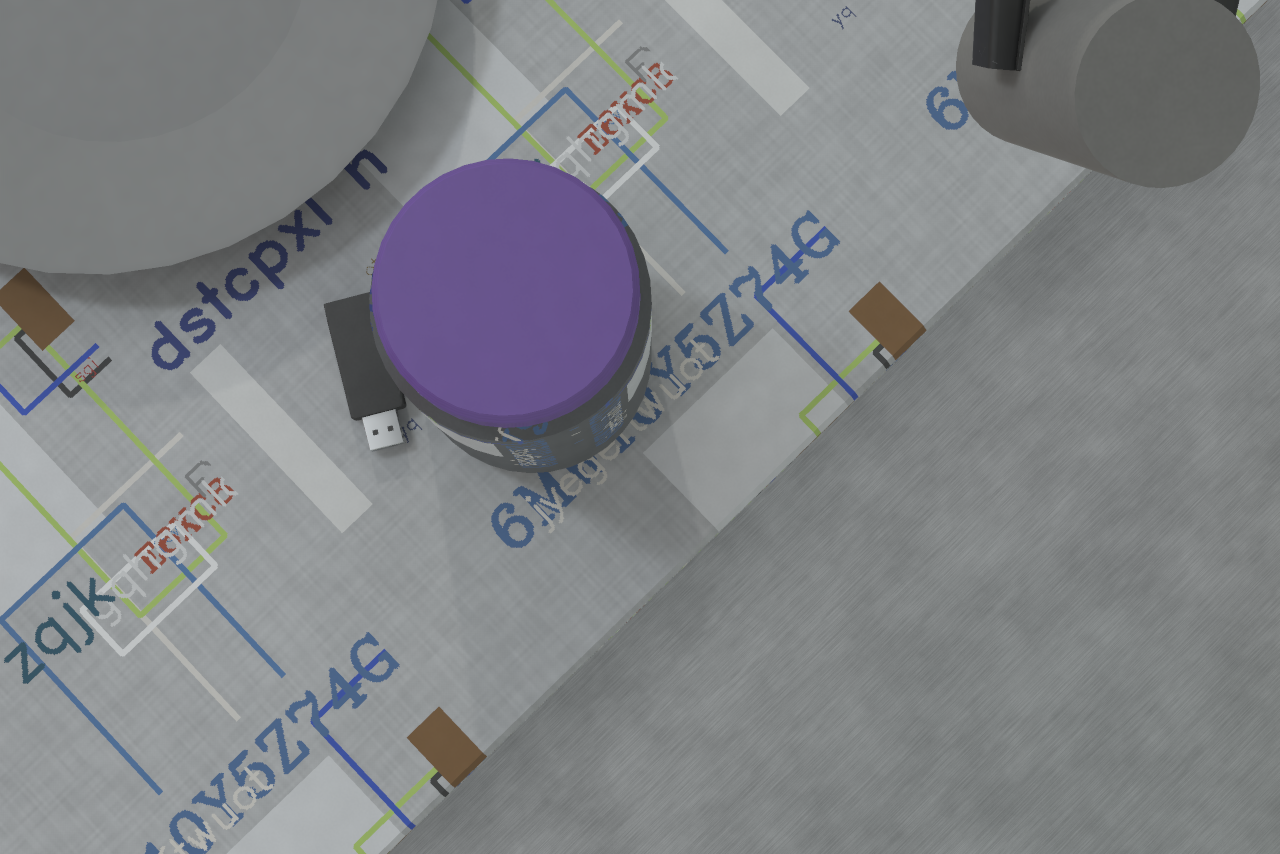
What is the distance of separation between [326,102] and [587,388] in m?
0.190

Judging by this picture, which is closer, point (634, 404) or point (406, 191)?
point (634, 404)

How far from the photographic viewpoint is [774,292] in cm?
67.1

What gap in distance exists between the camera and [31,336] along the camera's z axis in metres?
0.671

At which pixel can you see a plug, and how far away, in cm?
(365, 372), 66.1 cm

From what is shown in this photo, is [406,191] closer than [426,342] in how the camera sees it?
No

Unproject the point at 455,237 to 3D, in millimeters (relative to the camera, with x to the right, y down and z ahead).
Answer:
(-51, -53, 537)

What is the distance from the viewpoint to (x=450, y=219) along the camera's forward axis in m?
0.537

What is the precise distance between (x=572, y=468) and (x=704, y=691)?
95.2 cm

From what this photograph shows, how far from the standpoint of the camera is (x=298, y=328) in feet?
2.201

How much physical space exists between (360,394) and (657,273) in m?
0.111

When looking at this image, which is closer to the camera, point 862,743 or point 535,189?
point 535,189

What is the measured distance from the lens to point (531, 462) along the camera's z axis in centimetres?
62.0

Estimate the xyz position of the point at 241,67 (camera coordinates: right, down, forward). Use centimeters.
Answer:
(-13.9, -12.6, 67.7)

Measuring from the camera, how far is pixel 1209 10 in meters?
0.309

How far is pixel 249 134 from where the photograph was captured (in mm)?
669

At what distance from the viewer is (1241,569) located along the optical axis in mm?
1600

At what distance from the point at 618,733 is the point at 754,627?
5.58 inches
